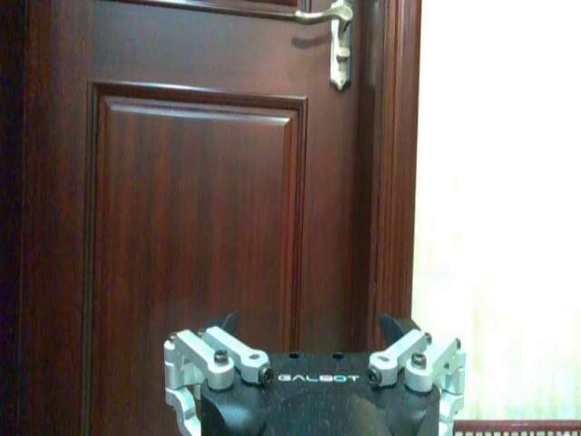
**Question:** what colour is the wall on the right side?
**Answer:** the wall is a pale cream, almost white.

**Question:** 1000 millimetres: is the silver lever handle near (333, 27) farther than that from the camera? Reply YES or NO.
**Answer:** NO

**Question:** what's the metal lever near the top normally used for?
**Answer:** it's used to open and close the door.

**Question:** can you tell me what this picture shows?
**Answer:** it shows a closed reddish-brown panelled door with a metal handle next to a pale wall, with a black and silver galbot gripper at the bottom.

**Question:** Judging from the image, how far is the surface at (232, 66) from the surface at (17, 241) in mm? Digits only.
**Answer:** 498

